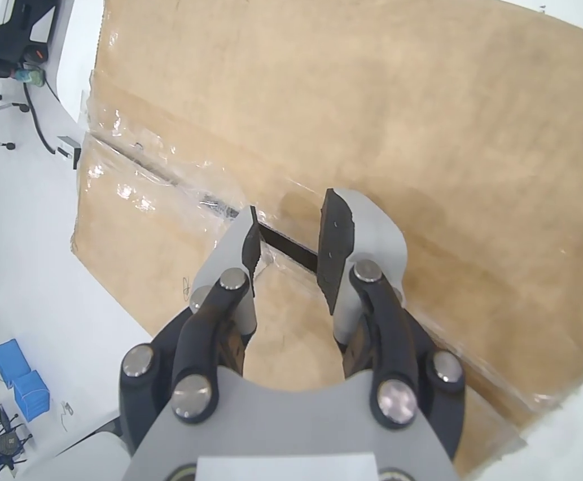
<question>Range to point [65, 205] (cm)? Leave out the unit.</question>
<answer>170</answer>
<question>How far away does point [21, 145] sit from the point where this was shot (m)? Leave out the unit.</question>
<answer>1.80</answer>
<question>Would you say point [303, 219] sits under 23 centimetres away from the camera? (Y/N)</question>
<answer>Y</answer>
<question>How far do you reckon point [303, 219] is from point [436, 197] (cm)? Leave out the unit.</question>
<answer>6</answer>
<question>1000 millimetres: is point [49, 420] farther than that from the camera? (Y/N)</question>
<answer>Y</answer>
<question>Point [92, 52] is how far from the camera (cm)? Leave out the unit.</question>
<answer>42</answer>
